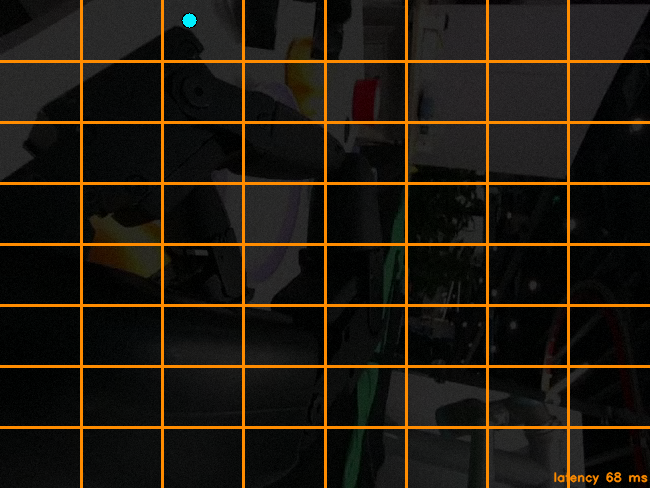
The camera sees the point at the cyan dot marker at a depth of 0.276 m.
